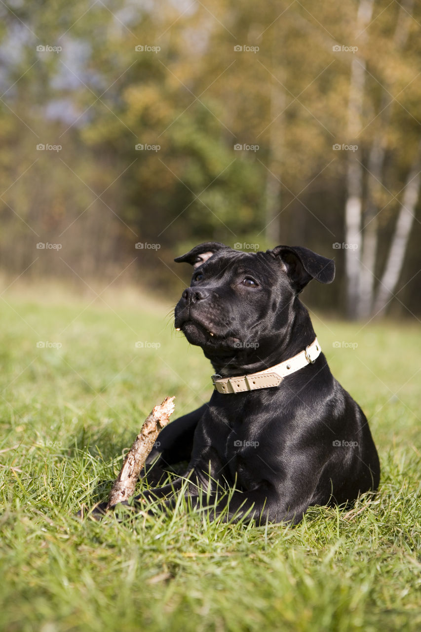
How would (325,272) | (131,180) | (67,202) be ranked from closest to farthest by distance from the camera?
(325,272) < (67,202) < (131,180)

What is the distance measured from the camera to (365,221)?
16.6 metres

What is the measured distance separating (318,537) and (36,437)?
2089 millimetres

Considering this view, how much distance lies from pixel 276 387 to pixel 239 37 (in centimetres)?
1985

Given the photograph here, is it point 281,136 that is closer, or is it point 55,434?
point 55,434

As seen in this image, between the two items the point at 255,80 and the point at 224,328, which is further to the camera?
the point at 255,80

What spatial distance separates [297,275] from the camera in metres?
3.46

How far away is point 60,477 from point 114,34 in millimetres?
20356

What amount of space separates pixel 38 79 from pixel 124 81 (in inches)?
144

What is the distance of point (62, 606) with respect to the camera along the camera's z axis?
5.95 feet

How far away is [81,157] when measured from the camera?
58.3 ft

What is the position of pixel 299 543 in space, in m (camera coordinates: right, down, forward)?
(0.43, 1.10, 2.60)

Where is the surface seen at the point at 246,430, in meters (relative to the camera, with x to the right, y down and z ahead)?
(0.20, 0.64, 2.98)

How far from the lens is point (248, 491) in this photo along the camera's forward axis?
283 cm

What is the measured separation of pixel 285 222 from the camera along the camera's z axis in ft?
75.5

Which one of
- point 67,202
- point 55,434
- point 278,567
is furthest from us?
point 67,202

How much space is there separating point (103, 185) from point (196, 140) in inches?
137

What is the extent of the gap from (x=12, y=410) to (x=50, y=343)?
3116mm

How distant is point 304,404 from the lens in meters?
3.04

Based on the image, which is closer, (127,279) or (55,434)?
(55,434)

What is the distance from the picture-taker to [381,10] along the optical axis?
1501 centimetres

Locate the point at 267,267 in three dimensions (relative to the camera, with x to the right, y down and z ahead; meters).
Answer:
(0.36, -0.31, 3.43)

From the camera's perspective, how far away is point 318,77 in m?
16.8
